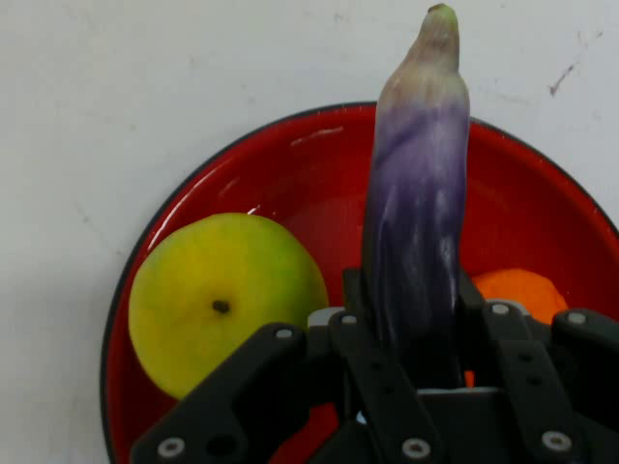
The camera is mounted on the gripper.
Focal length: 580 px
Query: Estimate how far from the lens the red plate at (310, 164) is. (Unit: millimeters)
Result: 279 mm.
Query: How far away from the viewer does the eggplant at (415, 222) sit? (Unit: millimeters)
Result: 152 mm.
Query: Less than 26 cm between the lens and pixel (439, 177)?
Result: Yes.
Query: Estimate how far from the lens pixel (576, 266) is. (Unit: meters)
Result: 0.268 m.
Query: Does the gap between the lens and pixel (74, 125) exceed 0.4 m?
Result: No.
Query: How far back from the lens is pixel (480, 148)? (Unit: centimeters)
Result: 27.1 cm.
